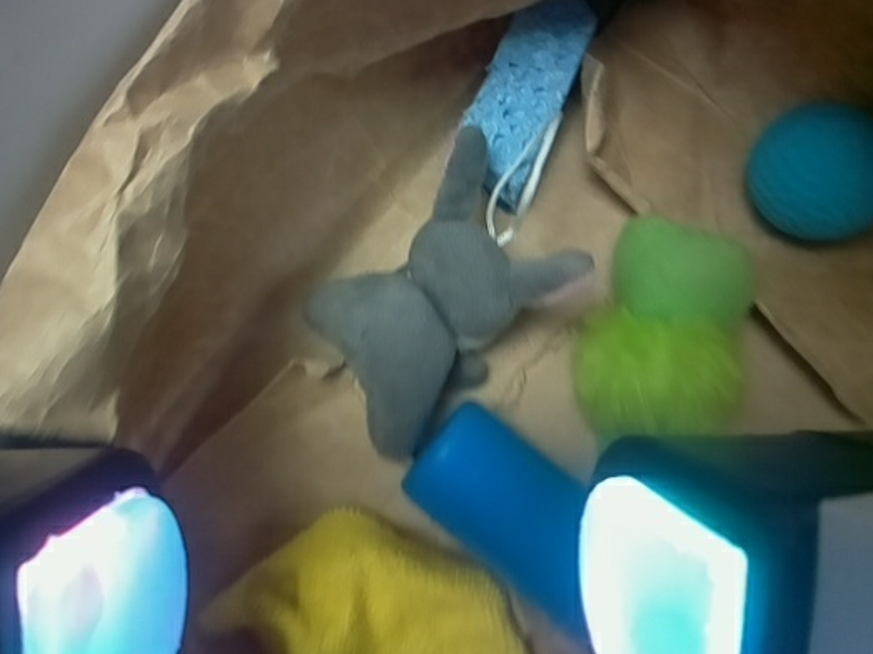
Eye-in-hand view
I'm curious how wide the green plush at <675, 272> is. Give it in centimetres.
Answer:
3.6 centimetres
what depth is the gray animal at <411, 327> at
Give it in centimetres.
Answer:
15.2 centimetres
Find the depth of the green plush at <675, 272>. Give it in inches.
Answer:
5.7 inches
